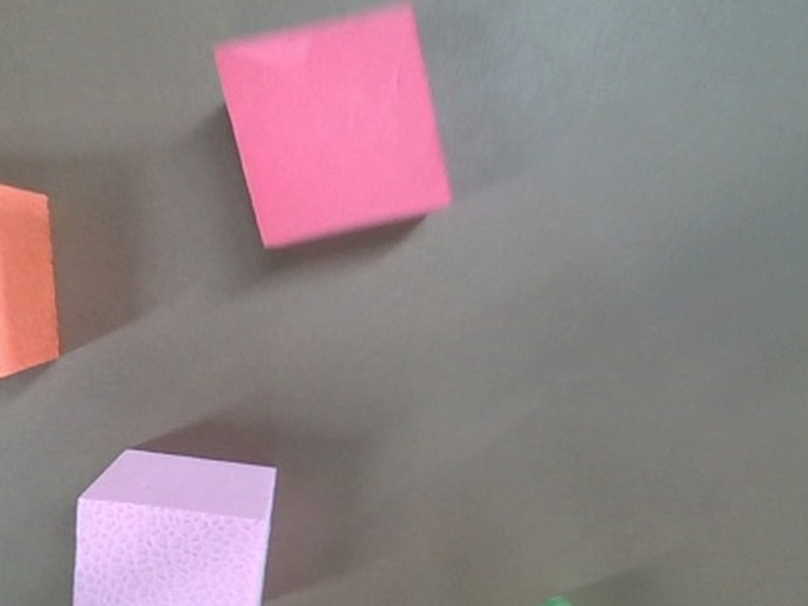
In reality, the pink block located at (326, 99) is 5.9cm wide.
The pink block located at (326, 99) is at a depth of 23.2cm.
